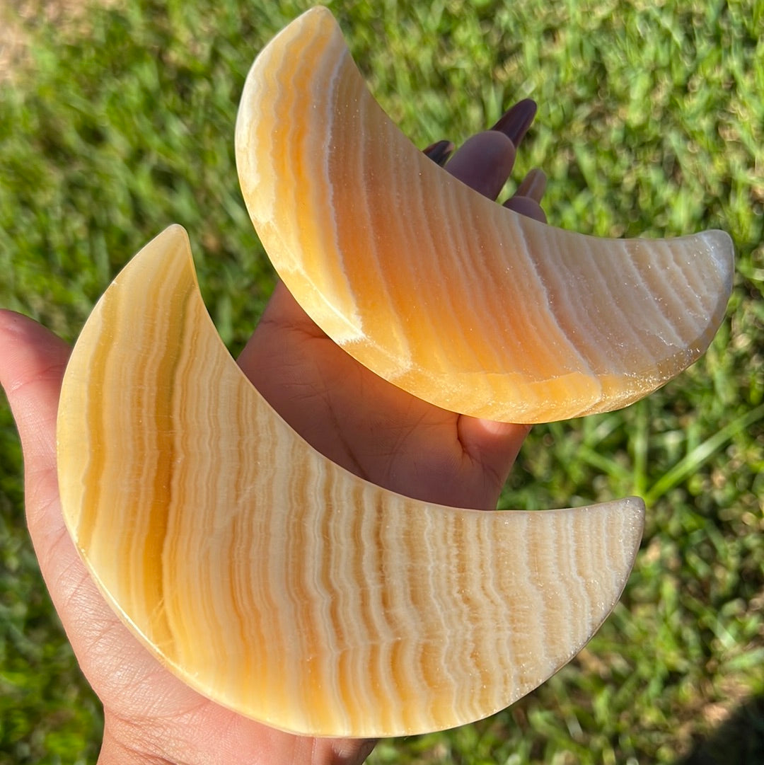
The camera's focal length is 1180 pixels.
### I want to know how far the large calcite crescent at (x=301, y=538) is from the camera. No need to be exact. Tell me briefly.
Its depth is about 27 centimeters.

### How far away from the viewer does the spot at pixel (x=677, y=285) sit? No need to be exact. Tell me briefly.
That's 29 centimeters.

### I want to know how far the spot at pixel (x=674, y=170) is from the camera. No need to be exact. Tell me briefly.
Somewhere near 37 centimeters.

